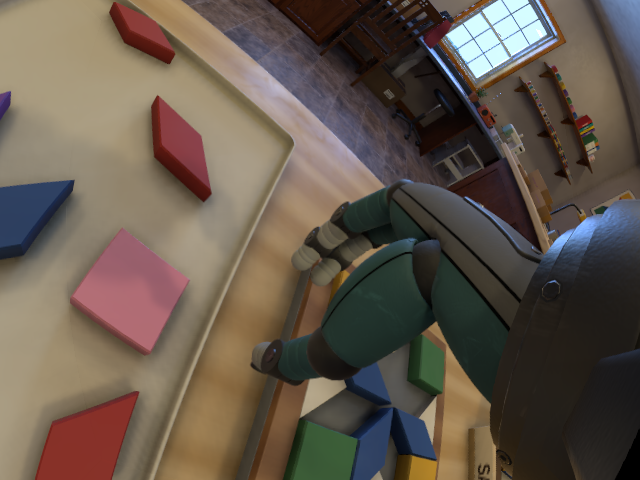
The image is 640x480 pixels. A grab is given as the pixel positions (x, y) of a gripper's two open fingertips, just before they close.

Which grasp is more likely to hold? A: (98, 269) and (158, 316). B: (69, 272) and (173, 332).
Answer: B

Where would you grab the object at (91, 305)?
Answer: [[78, 254], [179, 329]]

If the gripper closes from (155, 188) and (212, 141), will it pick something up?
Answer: Yes

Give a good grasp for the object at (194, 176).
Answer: [[135, 133], [210, 165]]

